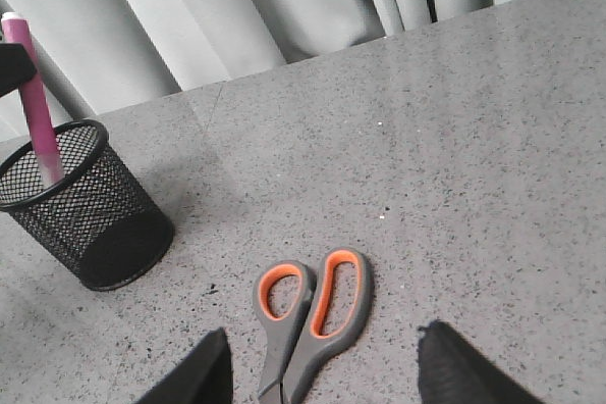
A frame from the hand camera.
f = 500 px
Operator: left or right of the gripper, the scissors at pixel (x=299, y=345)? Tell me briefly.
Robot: Left, that's it.
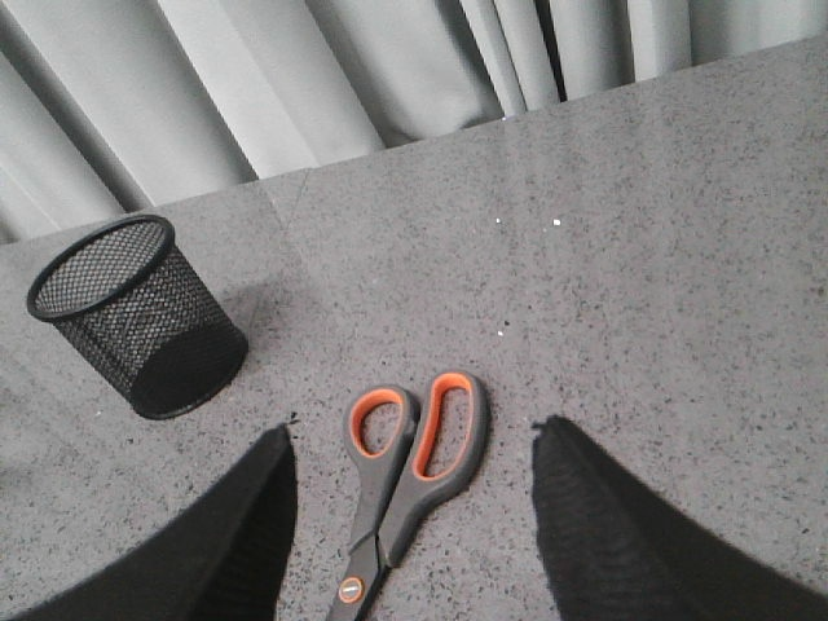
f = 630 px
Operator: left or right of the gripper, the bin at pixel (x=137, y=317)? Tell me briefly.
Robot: Left, that's it.
